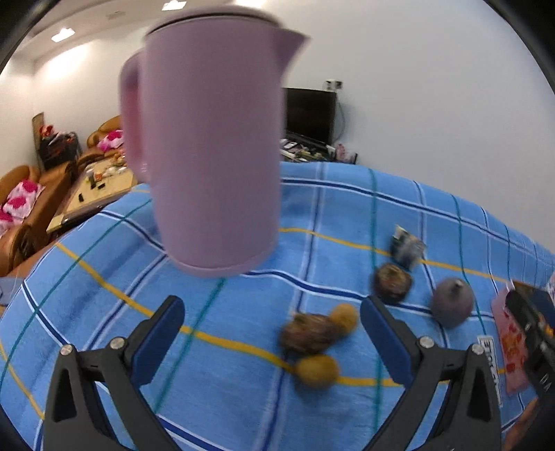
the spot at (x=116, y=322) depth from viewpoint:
14 centimeters
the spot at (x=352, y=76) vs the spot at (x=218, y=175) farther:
the spot at (x=352, y=76)
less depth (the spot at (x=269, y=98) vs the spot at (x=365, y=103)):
the spot at (x=269, y=98)
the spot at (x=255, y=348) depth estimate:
14 centimeters
